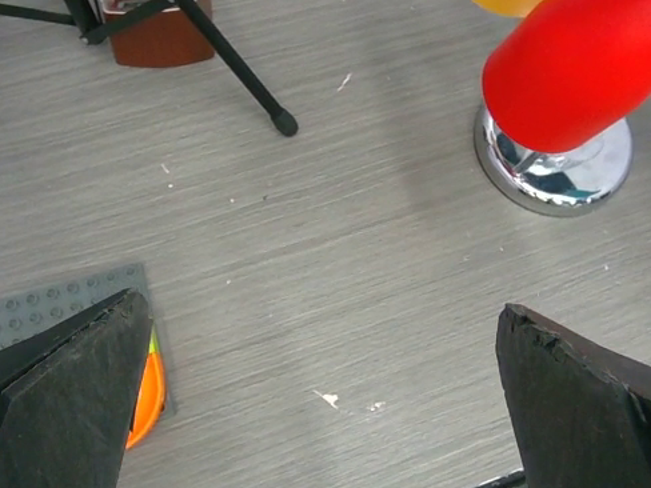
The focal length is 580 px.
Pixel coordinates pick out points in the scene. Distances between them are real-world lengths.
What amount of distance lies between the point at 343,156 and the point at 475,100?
14.3 cm

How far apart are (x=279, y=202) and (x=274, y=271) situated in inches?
2.50

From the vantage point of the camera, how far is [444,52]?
0.57 m

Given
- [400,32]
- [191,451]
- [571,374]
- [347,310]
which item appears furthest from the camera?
[400,32]

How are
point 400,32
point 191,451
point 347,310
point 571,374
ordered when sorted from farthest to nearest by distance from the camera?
point 400,32
point 347,310
point 191,451
point 571,374

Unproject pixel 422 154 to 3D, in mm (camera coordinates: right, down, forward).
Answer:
(90, -84, 533)

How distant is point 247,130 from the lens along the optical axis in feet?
1.75

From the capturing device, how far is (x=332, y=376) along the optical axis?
1.539 ft

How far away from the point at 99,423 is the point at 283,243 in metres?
0.39

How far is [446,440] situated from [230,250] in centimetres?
23.7

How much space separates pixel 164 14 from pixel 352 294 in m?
0.29

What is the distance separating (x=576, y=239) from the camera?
20.23 inches

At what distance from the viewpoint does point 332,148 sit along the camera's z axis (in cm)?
53.1

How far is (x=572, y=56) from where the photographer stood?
0.28 meters

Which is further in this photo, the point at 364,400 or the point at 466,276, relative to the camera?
the point at 466,276

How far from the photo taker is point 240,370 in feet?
1.53

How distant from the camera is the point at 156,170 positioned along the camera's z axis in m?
0.52

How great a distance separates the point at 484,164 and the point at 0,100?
0.45 m

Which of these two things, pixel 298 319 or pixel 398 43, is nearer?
pixel 298 319

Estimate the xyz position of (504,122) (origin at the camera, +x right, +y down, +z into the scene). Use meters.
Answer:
(0.107, -0.073, 0.340)

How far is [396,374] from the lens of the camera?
0.47m

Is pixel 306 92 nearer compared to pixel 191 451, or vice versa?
pixel 191 451

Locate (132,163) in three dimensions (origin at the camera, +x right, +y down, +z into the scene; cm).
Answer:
(-17.2, -7.2, 51.7)
